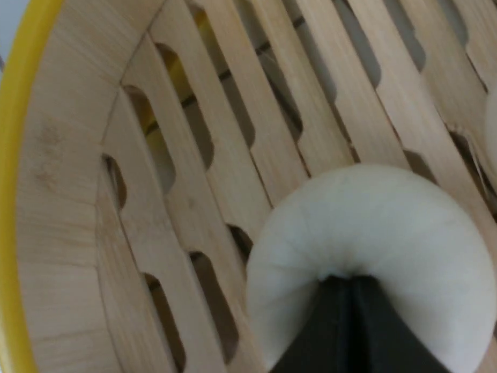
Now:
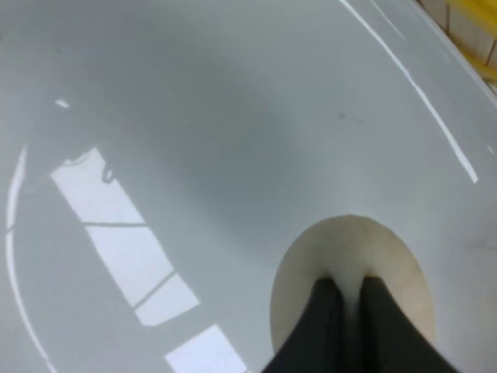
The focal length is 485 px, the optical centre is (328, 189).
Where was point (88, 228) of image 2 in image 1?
out of view
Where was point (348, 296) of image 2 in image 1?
on the gripper
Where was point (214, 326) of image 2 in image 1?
out of view
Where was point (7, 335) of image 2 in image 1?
out of view
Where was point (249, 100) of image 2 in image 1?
out of view
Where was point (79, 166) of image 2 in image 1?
out of view
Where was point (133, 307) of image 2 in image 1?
out of view
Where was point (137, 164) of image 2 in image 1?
out of view
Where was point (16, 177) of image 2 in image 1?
out of view
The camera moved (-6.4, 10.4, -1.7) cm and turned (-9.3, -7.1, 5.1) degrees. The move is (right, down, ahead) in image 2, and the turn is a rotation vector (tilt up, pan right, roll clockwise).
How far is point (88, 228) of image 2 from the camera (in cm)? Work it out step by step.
In image 1: out of view, so can't triangulate
Estimated depth ≈ 23.2 cm
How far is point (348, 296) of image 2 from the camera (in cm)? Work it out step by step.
In image 1: it moves with the camera, so can't triangulate
Estimated depth ≈ 10.7 cm
